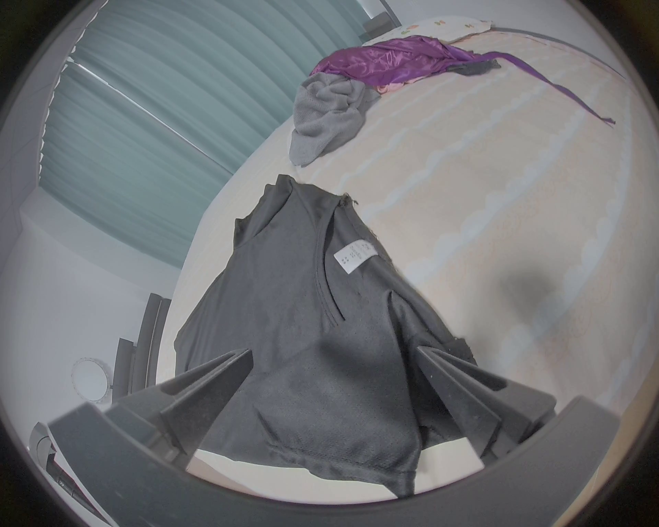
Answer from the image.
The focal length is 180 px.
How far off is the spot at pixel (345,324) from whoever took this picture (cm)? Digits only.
12.3
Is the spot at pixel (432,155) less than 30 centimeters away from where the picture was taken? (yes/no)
Yes.
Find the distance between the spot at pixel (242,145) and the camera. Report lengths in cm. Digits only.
123.6
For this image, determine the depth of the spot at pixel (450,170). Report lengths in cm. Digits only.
13.3
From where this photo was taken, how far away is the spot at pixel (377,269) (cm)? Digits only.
12.9
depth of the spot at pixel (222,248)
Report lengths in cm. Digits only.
43.1
